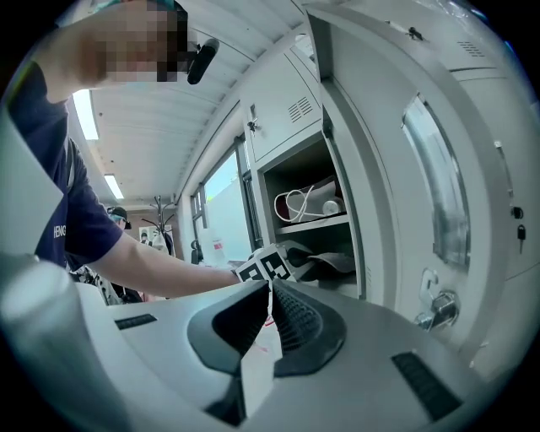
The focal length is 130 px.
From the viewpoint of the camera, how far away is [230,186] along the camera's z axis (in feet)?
6.363

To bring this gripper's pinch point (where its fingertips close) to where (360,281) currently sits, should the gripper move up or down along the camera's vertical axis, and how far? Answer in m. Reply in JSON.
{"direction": "down", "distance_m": 0.084}

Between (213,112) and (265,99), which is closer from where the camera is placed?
(265,99)

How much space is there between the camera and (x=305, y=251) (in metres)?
0.310

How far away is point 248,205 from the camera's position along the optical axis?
5.149 ft

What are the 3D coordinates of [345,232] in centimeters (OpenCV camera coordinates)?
(37.9, 7.8, 58.8)

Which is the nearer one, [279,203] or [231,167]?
[279,203]

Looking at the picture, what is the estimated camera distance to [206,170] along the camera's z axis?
7.875ft

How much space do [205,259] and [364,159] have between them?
5.056ft

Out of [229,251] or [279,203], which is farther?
[229,251]

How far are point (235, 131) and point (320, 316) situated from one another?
80.37 inches

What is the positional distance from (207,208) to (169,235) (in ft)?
4.922

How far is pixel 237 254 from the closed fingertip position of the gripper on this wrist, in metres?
1.952

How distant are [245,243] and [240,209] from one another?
1.593ft

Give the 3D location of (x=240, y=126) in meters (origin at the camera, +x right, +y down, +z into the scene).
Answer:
(-0.415, -1.233, 1.509)

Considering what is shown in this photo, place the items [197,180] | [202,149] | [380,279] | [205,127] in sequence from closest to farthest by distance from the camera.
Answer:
[380,279], [205,127], [202,149], [197,180]

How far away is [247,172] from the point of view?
155.2 cm

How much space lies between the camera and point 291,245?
0.998ft

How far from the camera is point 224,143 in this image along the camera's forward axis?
1.759 metres

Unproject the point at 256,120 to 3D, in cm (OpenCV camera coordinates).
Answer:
(-5.0, -36.0, 40.6)

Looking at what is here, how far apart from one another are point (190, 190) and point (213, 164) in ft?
4.378

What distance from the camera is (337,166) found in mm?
244

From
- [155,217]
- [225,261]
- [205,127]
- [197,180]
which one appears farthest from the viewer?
[155,217]

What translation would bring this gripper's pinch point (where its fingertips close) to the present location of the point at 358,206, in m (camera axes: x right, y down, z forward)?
(0.172, -0.073, 0.105)

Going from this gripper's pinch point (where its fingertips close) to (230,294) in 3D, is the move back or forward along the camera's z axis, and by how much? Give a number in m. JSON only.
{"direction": "back", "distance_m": 0.034}

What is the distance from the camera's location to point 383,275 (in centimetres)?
10.6

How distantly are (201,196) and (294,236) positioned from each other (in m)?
2.957
